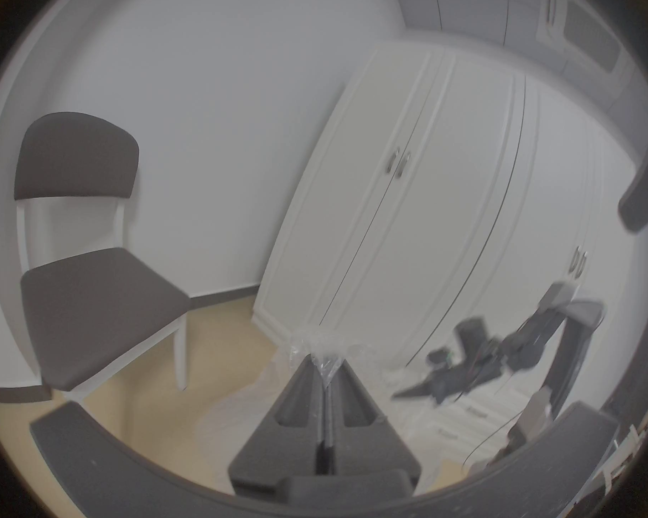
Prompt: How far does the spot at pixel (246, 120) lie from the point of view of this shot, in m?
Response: Close to 0.642 m.

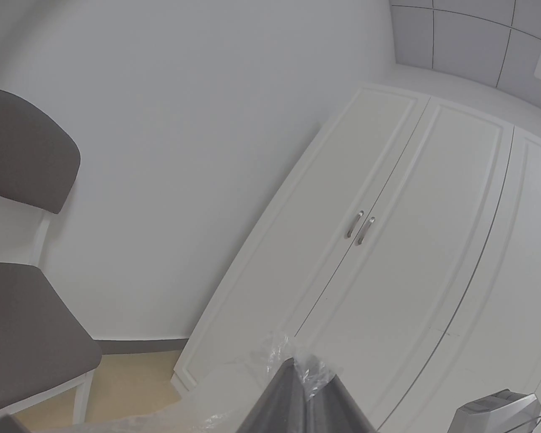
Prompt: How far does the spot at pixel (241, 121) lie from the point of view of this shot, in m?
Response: Close to 0.915 m.

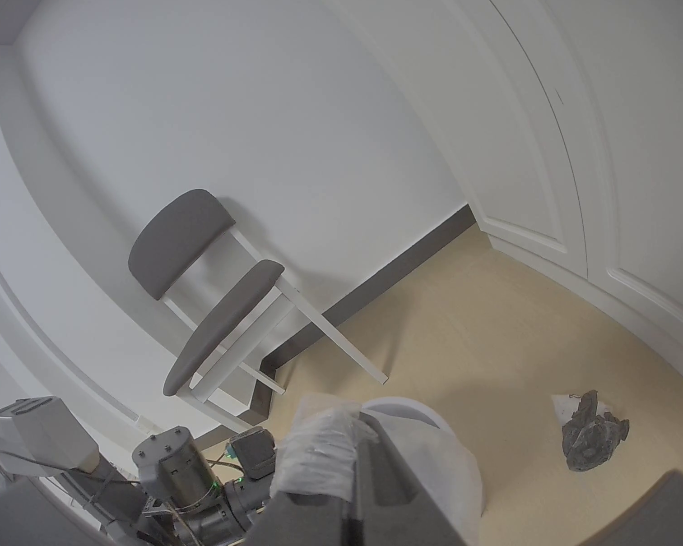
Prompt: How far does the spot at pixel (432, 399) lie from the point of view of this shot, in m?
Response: Close to 0.478 m.

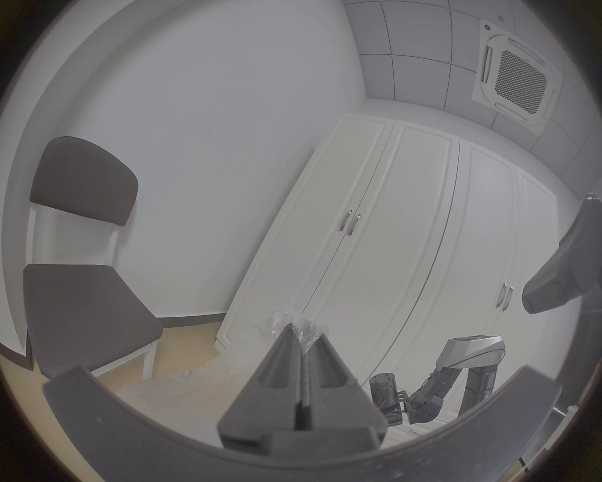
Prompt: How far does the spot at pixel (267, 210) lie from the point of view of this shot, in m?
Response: Close to 1.119 m.

